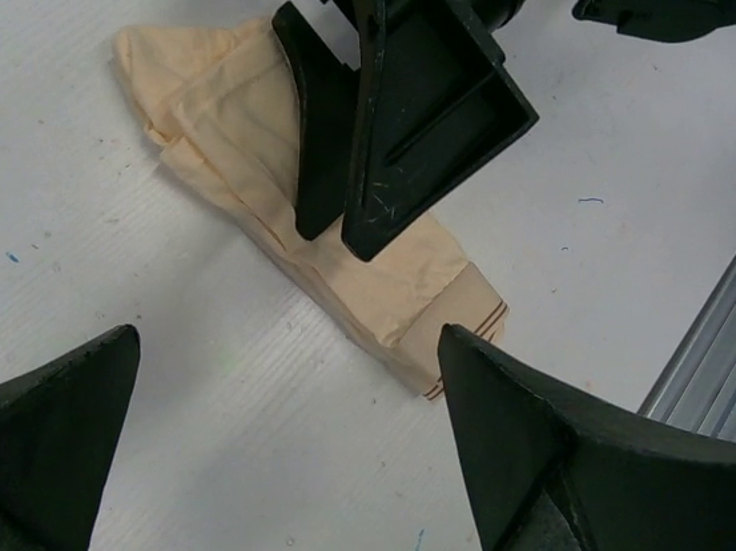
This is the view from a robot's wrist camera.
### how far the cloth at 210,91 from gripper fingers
16.2 centimetres.

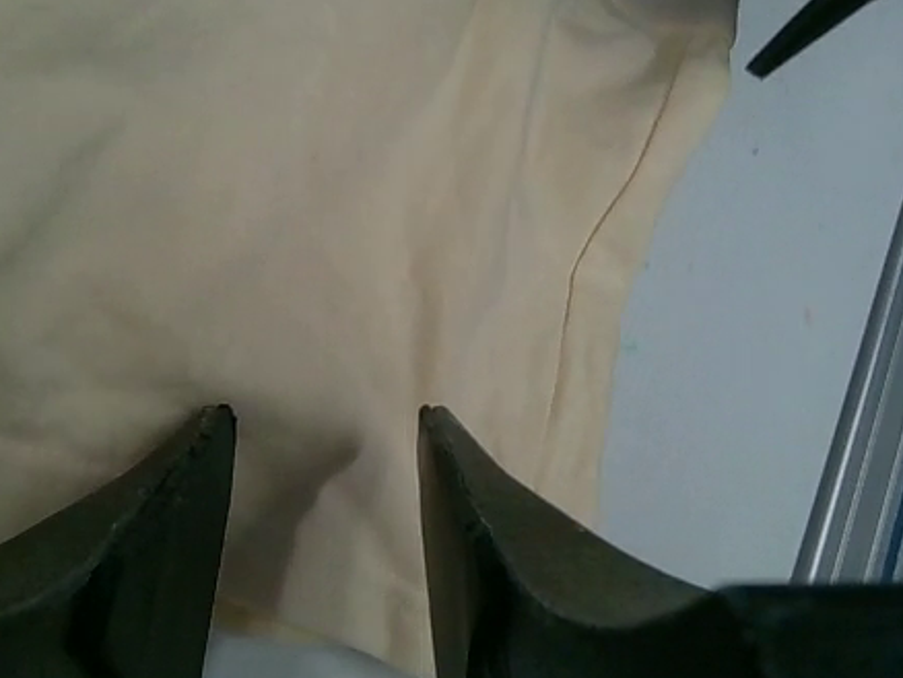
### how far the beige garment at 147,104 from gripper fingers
6.5 centimetres.

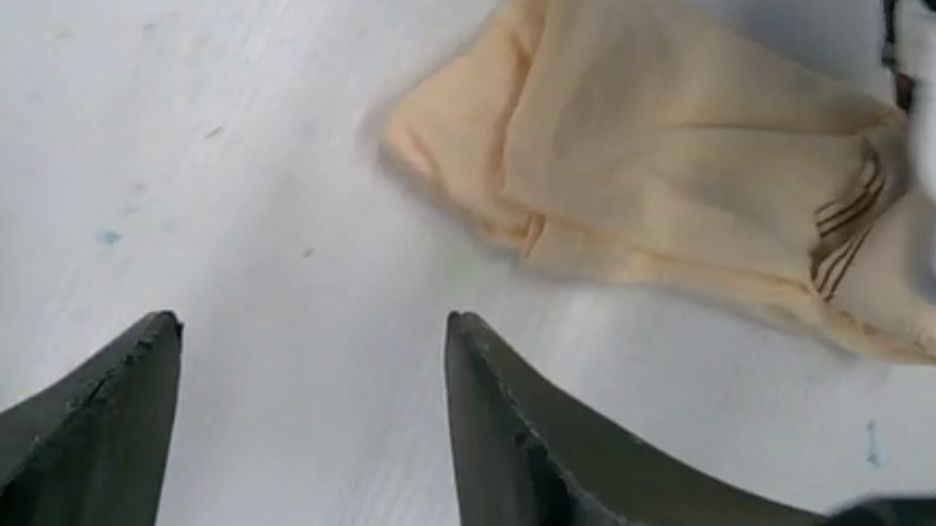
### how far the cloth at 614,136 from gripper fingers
17.6 centimetres.

